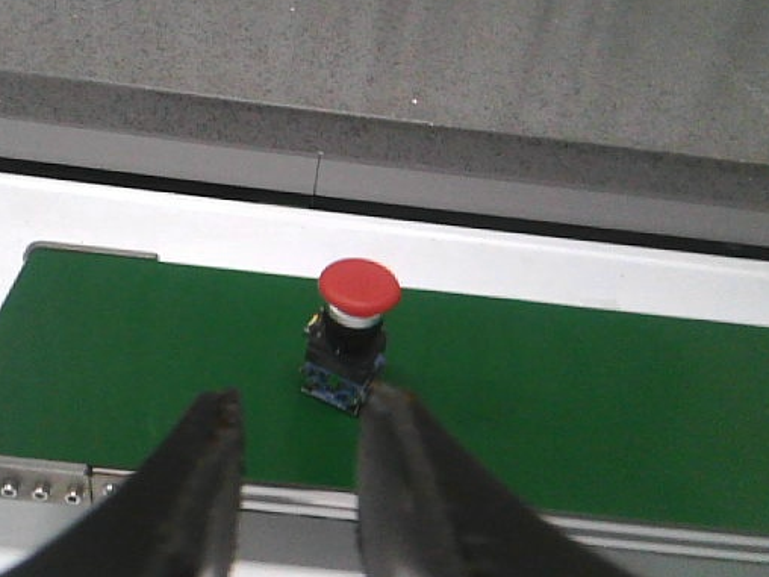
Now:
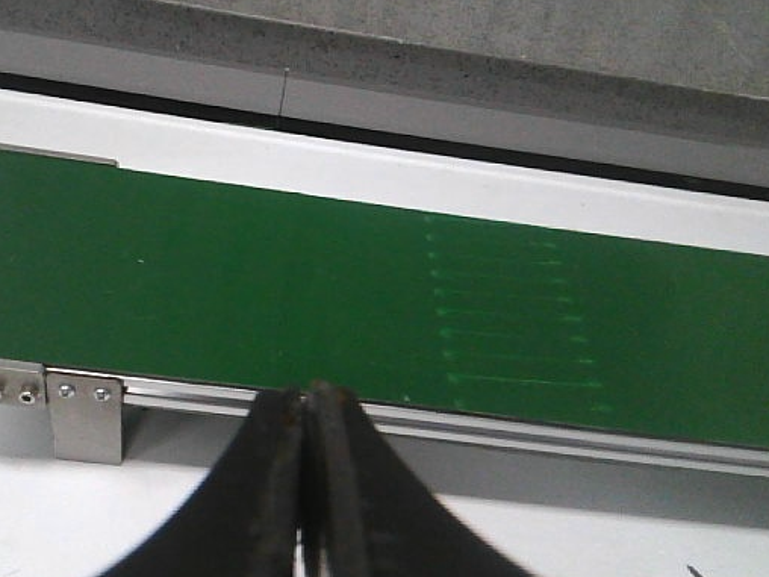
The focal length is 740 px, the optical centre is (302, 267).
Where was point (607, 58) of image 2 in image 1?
[640, 131]
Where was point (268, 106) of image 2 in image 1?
[304, 187]
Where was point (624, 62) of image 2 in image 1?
[657, 135]
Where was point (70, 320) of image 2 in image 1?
[114, 419]
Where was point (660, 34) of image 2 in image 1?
[693, 104]
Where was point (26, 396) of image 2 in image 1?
[72, 496]
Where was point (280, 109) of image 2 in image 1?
[315, 189]
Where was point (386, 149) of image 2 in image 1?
[421, 225]
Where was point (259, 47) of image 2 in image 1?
[293, 133]
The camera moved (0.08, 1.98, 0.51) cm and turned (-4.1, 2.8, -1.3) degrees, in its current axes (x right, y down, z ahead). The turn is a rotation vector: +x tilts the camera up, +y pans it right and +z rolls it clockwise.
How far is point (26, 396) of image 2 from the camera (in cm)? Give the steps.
Same point in image 1: (72, 496)
Lens distortion: small
Without the rotation = (72, 496) rotated by (4.1, -2.8, 1.3) degrees = (32, 437)
Disparity in y = 437 − 396 = 41 px
Pixels from centre = 437 − 267 = 170 px
Depth = (focal length × move down − pixels from centre × move ahead) ÷ disparity = (740 × 1.98 − 170 × 0.51) ÷ 41 = (1465.2 − 86.7) ÷ 41 = 1378.5 ÷ 41 = 33.6 cm
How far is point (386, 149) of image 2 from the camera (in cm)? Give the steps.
Same point in image 1: (421, 225)
Lens distortion: small
Without the rotation = (421, 225) rotated by (4.1, -2.8, 1.3) degrees = (386, 174)
Disparity in y = 174 − 149 = 25 px
Pixels from centre = 174 − 267 = -93 px
Depth = (focal length × move down − pixels from centre × move ahead) ÷ disparity = (740 × 1.98 − (-93) × 0.51) ÷ 25 = (1465.2 − (-47.43)) ÷ 25 = 1512.63 ÷ 25 = 60.5 cm
